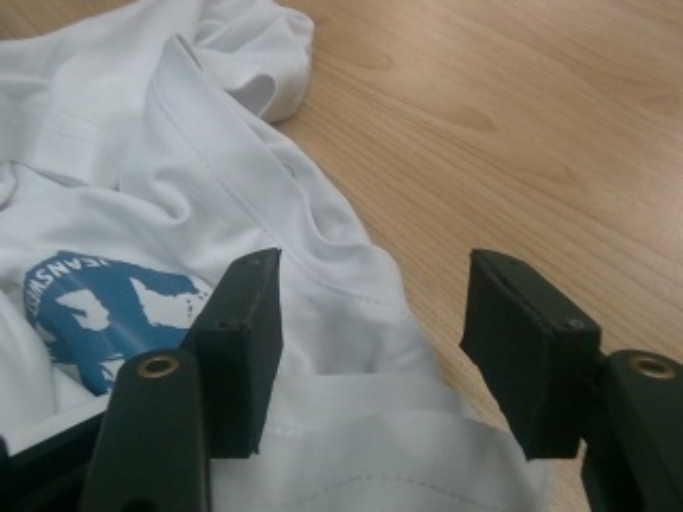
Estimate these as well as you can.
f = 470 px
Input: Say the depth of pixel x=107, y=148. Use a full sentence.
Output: Pixel x=107, y=148 appears at a camera distance of 140 mm.
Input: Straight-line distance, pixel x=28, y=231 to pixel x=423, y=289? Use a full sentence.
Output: Measured point to point, pixel x=28, y=231 and pixel x=423, y=289 are 104 mm apart.
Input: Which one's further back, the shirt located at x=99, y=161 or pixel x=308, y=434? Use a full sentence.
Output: Comparing the shirt located at x=99, y=161 with pixel x=308, y=434, the object at greater depth is the shirt located at x=99, y=161.
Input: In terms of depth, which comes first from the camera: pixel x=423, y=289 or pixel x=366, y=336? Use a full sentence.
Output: Comparing how far pixel x=423, y=289 and pixel x=366, y=336 are from the camera, the nearer is pixel x=366, y=336.
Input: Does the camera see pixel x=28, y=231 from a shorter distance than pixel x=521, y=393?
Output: nope
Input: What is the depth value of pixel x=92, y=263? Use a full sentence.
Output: Pixel x=92, y=263 lies at roughly 97 mm from the camera.
